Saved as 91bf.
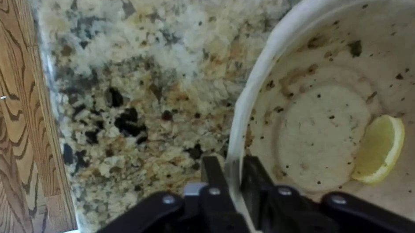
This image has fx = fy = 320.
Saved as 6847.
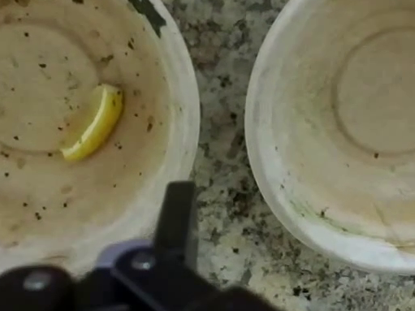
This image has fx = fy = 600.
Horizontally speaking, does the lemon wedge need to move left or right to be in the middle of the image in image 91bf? left
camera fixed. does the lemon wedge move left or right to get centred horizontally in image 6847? right
